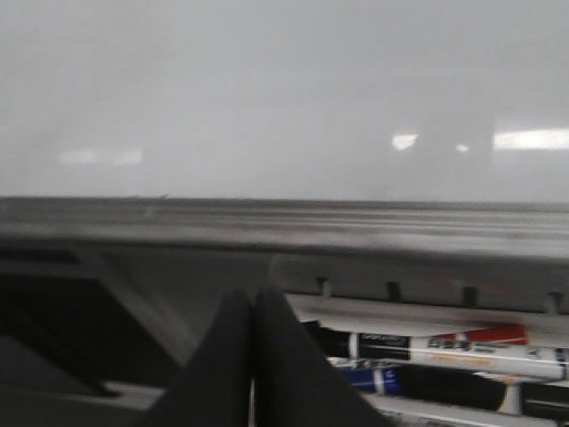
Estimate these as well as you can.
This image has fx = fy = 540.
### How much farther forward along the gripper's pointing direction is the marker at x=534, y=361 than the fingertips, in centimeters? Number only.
13

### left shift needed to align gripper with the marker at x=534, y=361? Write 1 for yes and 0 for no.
0

